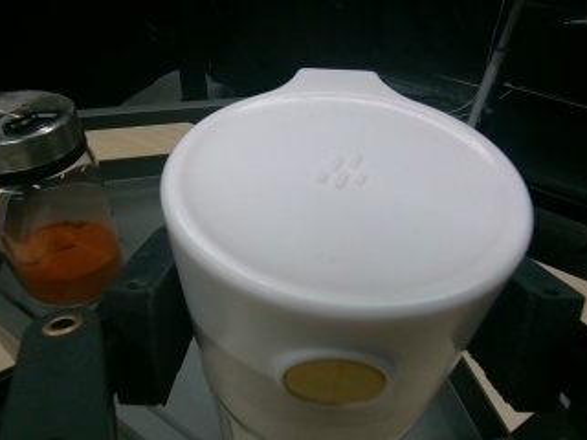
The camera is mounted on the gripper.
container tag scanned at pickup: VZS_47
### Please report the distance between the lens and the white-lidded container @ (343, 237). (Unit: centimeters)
6.0 centimetres

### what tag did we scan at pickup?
VZS_47

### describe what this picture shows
A close-up of a white-topped container between dark gripper fingers, with a metal-capped glass jar of reddish-orange powder to its left and a dark background.

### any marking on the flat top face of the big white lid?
Yes, there's a small cluster of raised oval bumps on it.

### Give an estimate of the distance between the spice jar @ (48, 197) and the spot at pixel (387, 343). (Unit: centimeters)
15.2 centimetres

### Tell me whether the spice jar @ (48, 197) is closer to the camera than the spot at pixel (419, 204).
no

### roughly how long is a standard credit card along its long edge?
A standard credit card is about 85.6 mm long.

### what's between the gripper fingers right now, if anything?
A container with a white plastic top is between the dark gripper fingers.

